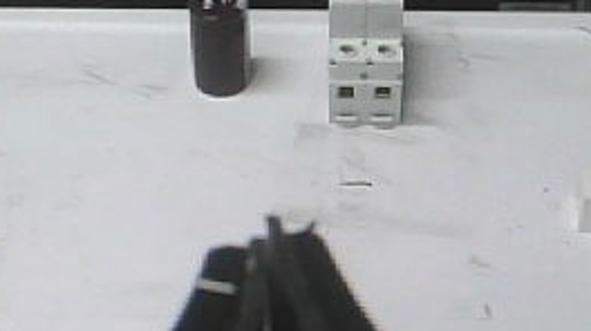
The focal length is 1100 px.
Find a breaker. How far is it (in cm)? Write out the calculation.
Pixel: (363, 54)
Endpoints: (330, 38), (401, 38)
Size in pixels = 401 − 330 = 71 px
True size ≈ 3.5 cm
Depth = focal length × true size ÷ size in pixels = 1100 × 3.5 ÷ 71 = 54.2 cm
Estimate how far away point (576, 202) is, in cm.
49.2
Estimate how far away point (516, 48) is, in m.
0.59
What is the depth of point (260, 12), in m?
0.62
